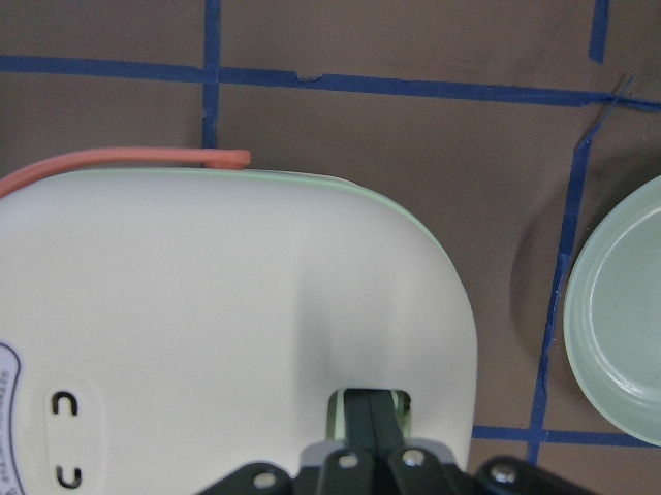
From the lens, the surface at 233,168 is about 17.7 centimetres away.
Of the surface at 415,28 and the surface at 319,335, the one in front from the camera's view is the surface at 319,335.
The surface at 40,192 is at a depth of 15.3 centimetres.
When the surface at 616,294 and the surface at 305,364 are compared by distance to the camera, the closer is the surface at 305,364.
